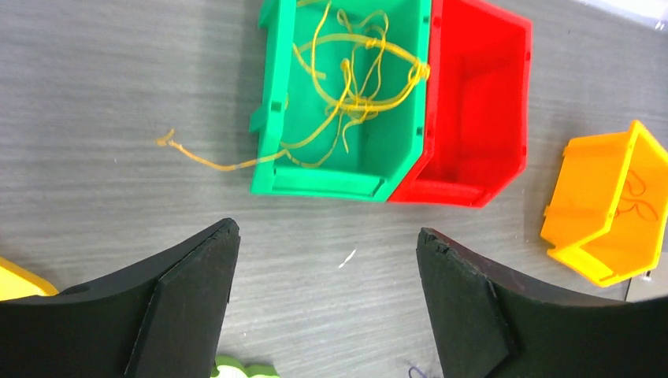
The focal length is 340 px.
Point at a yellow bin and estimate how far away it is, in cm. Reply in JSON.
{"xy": [604, 226], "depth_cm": 36.9}
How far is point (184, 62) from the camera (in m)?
0.26
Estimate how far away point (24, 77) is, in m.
0.22
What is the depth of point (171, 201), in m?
0.26
